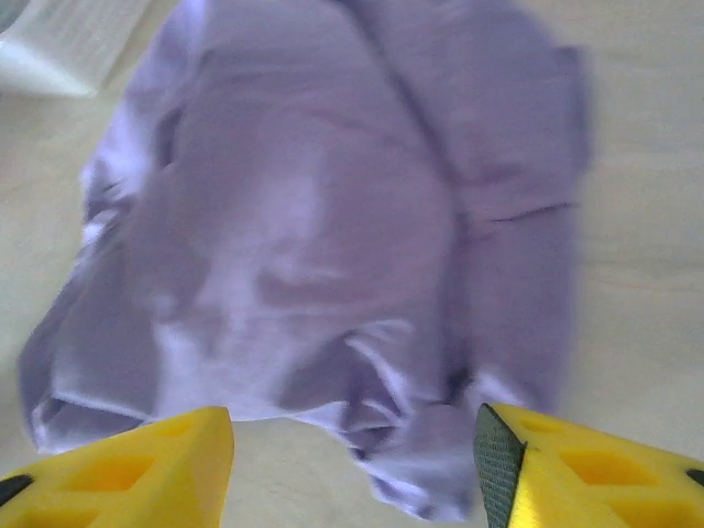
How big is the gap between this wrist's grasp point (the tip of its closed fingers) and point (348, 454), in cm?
17.2

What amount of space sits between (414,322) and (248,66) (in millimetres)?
202

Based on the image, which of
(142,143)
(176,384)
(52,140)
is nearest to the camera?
(176,384)

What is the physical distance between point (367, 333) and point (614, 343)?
0.130 meters

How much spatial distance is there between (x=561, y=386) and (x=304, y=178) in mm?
182

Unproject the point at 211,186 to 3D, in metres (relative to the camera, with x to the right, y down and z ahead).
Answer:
(-0.087, -0.051, 0.278)

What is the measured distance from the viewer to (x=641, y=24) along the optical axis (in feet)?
0.954

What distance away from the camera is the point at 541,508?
6.4 cm

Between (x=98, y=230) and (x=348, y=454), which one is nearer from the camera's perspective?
(x=348, y=454)

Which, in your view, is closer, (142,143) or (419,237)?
(419,237)

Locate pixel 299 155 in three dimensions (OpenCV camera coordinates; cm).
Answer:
(-2.8, -6.6, 26.1)

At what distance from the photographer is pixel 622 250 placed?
0.792ft

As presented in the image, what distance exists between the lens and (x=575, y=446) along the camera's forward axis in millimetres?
71

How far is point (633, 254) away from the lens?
238 mm

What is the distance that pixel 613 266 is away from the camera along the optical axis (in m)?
0.240

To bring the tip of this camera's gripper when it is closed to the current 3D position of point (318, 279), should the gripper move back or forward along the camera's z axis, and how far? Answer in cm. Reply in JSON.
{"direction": "forward", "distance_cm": 14.1}

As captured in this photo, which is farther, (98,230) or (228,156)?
(98,230)

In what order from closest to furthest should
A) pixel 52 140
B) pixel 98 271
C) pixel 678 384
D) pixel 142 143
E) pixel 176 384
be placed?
pixel 678 384 → pixel 176 384 → pixel 98 271 → pixel 142 143 → pixel 52 140

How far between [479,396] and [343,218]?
0.116m

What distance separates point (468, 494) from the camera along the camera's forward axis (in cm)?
20.8

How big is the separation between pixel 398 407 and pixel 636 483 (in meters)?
0.158

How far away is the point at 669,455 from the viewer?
0.222ft

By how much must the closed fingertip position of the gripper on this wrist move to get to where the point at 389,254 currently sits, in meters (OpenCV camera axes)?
(0.022, -0.041, 0.139)

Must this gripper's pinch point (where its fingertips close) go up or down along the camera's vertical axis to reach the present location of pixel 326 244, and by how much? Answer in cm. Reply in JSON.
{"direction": "up", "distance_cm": 4.7}

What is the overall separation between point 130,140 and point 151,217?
0.340 feet

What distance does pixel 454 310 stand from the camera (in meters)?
0.223

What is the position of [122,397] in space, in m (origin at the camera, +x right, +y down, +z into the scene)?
(-0.140, 0.082, 0.267)
